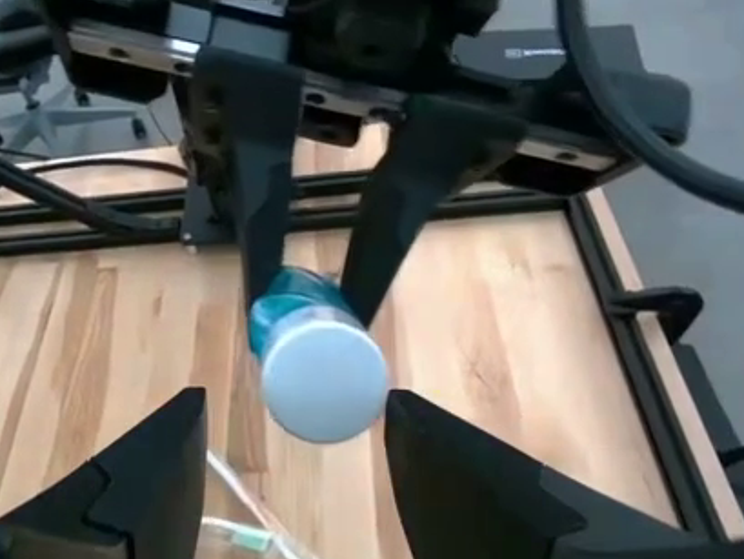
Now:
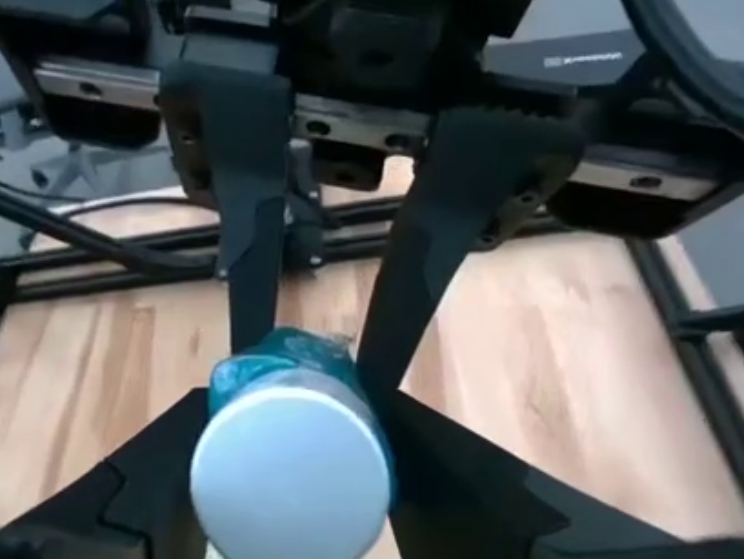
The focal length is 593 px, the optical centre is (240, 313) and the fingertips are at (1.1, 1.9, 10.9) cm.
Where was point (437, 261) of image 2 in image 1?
[408, 216]
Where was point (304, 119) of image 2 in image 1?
[305, 92]
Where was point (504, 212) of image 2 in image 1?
[462, 179]
